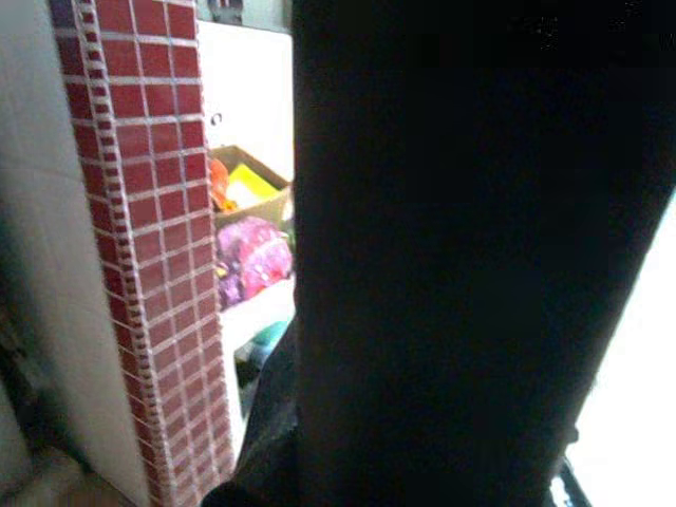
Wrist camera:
> Compute the depth of the spot at (108, 132) in camera coordinates.
Options: 205.9 centimetres | 103.9 centimetres | 52.4 centimetres | 26.5 centimetres
52.4 centimetres
> Between the spot at (136, 385) and the spot at (126, 153), which is further from where the shot was taken?
Options: the spot at (136, 385) | the spot at (126, 153)
the spot at (136, 385)
> From where the camera sits, does the spot at (107, 367) lie nearer than the spot at (562, 256)?
Options: Yes | No
No
